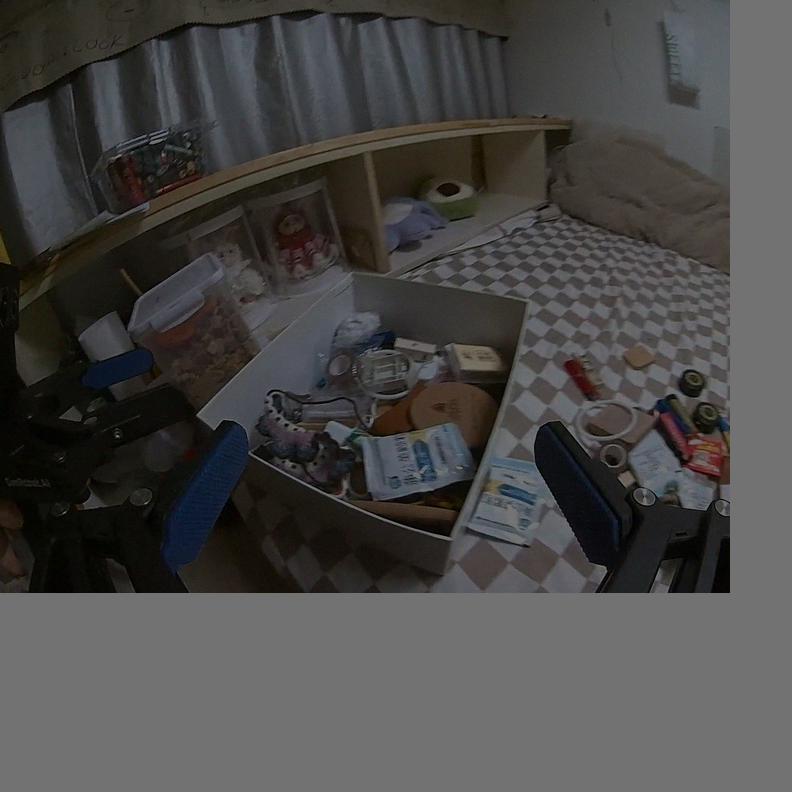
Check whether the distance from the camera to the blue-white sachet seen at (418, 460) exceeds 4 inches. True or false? True
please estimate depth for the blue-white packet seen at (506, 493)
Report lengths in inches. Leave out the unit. 11.0
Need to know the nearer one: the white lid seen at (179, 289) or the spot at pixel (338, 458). spot at pixel (338, 458)
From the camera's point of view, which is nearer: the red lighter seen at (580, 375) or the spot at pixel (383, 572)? spot at pixel (383, 572)
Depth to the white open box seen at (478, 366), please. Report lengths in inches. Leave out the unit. 15.3
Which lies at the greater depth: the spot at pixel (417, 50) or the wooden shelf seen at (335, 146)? spot at pixel (417, 50)
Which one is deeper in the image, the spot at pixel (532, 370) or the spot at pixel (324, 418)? spot at pixel (532, 370)
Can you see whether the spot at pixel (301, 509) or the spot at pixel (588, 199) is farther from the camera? spot at pixel (588, 199)
